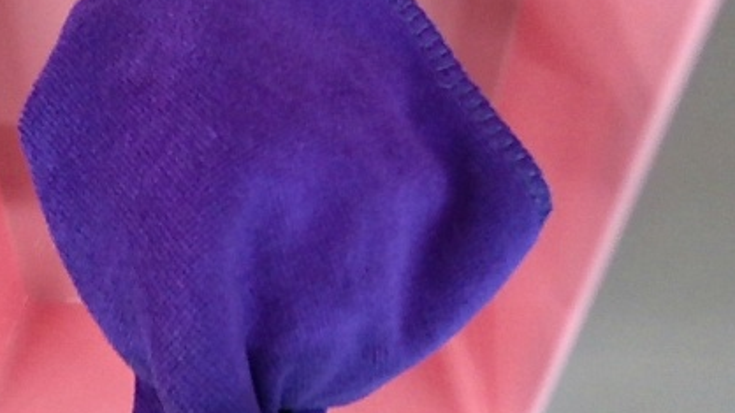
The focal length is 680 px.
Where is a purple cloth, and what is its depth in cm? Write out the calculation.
Position in the image: (287, 195)
Opposite edges: (110, 339), (488, 105)
Span in pixels = √((488 − 110)² + (339 − 105)²) = 445 px
Physical span ≈ 9.4 cm
Distance = focal length × physical span ÷ span in pixels = 680 × 9.4 ÷ 445 = 14.4 cm
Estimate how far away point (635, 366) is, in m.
0.400
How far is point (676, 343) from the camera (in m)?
0.389
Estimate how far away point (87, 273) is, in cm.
14.2
